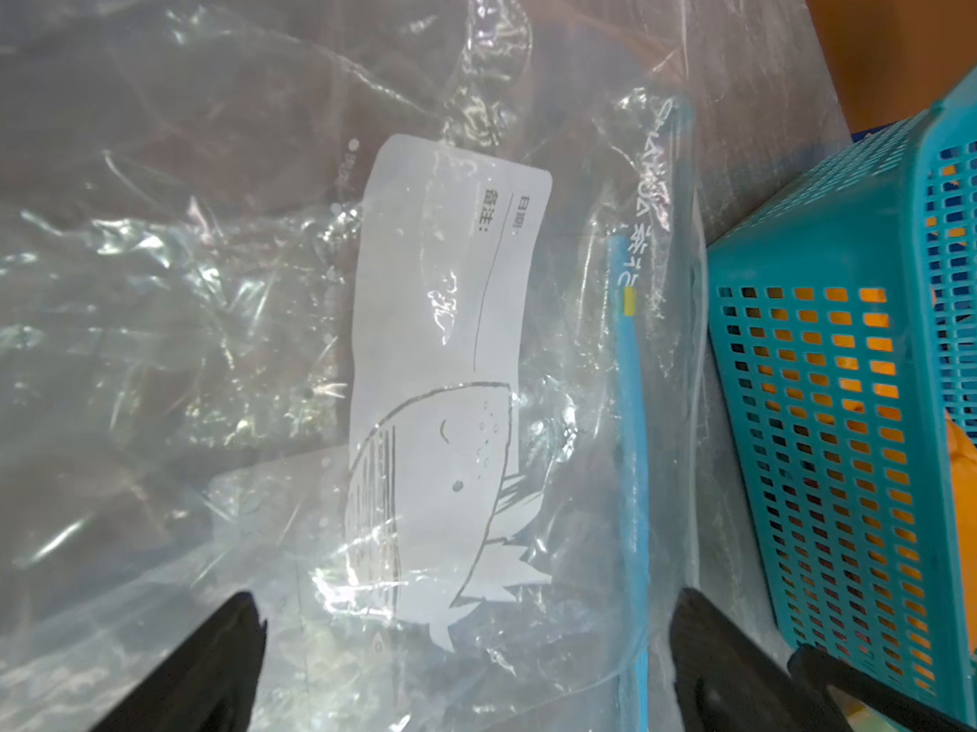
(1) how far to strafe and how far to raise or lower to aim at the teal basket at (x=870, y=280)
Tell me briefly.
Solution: You'd go 6.4 inches right and 0.9 inches up.
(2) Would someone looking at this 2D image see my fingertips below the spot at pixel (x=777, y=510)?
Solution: Yes.
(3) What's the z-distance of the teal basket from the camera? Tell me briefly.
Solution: It's 7.6 inches away.
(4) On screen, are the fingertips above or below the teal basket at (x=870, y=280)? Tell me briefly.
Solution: In the image, the fingertips are below the teal basket at (x=870, y=280).
